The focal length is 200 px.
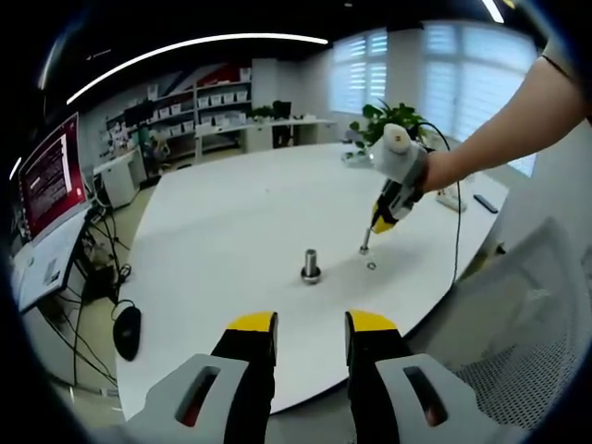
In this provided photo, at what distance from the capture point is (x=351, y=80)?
2.827 metres

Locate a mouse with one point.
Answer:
(128,330)

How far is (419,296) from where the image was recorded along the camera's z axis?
1.025ft

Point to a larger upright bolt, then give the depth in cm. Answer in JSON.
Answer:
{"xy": [311, 265], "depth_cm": 32.9}

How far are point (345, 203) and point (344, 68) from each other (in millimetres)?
3774

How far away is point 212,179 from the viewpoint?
759mm

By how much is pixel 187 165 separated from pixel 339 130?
9.547 ft

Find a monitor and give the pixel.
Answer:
(51, 176)

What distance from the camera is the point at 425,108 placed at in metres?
1.941

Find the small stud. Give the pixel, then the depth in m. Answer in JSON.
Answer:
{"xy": [365, 243], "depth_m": 0.400}

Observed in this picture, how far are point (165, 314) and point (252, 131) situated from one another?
9.262 ft

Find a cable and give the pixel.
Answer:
(458, 231)

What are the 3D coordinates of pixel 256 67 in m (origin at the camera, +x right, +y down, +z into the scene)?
(-1.300, -3.954, 3.591)

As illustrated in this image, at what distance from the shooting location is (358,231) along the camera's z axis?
47.7 centimetres

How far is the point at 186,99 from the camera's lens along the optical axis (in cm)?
326.5

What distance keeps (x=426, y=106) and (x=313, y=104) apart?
2.843 m

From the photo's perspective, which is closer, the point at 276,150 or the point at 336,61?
the point at 276,150

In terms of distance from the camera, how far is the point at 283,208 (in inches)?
22.13

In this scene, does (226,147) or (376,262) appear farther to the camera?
(226,147)

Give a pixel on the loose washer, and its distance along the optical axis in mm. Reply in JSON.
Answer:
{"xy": [371, 266], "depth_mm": 379}

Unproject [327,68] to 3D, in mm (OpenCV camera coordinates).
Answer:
(412, -3376, 3200)

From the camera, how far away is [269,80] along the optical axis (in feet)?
12.732

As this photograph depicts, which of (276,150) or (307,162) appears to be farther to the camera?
(276,150)
